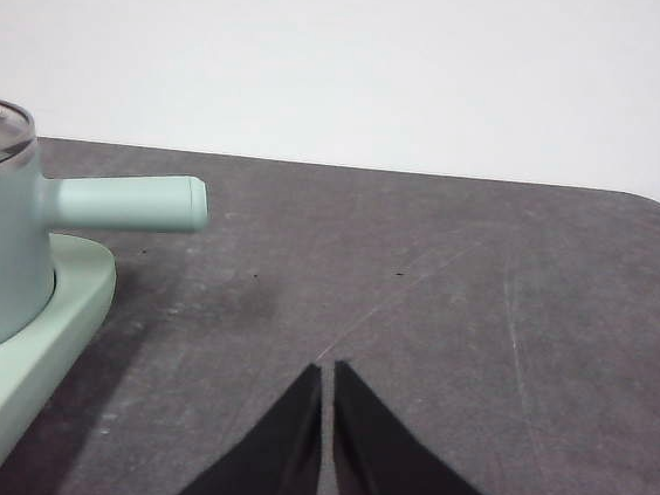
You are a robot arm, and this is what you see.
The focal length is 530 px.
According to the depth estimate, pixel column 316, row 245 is 51.1 cm from the camera.
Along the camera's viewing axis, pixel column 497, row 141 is 70.5 cm out.
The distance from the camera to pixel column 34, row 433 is 27.8 cm.
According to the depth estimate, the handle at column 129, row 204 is 28.0 cm from the camera.
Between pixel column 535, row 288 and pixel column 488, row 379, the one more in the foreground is pixel column 488, row 379.
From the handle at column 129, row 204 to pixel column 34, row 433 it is 13.2 cm.
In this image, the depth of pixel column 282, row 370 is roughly 34.2 cm.
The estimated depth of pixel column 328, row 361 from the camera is 35.6 cm.
